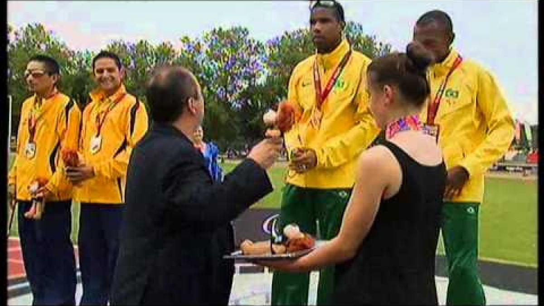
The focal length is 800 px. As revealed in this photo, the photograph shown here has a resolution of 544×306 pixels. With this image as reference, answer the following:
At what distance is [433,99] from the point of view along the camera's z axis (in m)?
2.83

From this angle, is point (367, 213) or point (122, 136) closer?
point (367, 213)

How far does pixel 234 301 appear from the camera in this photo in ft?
10.9

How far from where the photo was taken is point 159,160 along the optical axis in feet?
5.98

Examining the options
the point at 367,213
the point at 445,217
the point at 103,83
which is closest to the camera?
the point at 367,213

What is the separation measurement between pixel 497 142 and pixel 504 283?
1194 millimetres

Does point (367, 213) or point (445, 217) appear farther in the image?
point (445, 217)

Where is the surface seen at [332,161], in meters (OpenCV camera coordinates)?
(0.21, 0.03, 2.75)

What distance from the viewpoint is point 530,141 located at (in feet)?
11.0

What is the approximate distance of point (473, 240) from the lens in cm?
284

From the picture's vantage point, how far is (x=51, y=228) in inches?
132

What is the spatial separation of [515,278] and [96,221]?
197 cm

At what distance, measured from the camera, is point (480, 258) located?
436 cm

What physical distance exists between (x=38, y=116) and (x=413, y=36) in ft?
5.17

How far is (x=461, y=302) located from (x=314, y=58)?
3.35 ft

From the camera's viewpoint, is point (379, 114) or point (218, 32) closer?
point (379, 114)

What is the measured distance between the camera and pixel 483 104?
285 centimetres

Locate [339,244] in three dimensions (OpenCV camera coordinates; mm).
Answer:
(152, 205, 1793)

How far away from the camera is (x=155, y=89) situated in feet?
6.15

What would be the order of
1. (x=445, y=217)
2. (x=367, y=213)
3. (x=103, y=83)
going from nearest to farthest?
(x=367, y=213)
(x=445, y=217)
(x=103, y=83)

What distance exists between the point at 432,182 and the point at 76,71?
226cm

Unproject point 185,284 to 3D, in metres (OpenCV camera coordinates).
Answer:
(-0.20, 0.30, 1.85)

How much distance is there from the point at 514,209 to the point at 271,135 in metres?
3.43
